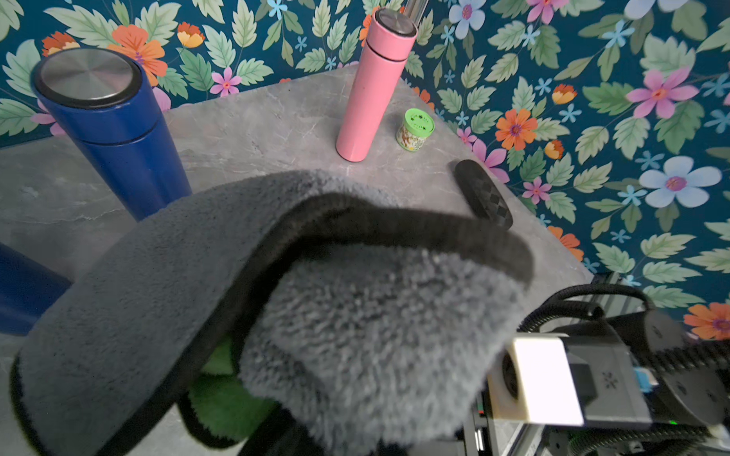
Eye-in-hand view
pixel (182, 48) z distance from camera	423 millimeters
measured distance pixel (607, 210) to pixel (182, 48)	840 millimeters
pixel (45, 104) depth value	160 millimeters
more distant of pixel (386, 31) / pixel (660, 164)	pixel (660, 164)
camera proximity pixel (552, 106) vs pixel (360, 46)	pixel (552, 106)
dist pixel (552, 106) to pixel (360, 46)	456 millimeters
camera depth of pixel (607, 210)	555 millimeters
